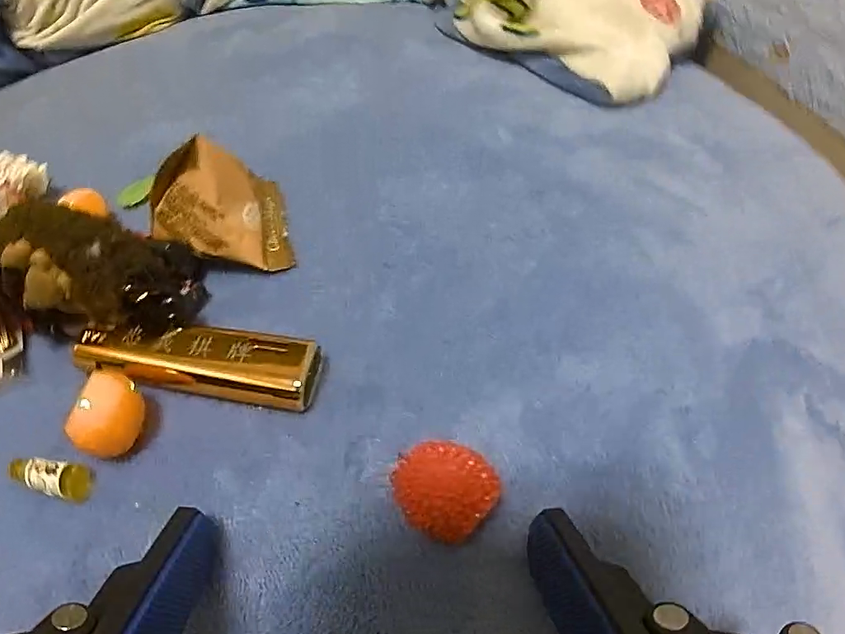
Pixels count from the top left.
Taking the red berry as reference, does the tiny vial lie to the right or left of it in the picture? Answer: Left.
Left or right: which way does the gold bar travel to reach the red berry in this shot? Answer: Right.
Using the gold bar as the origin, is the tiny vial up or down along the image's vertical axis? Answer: Down.
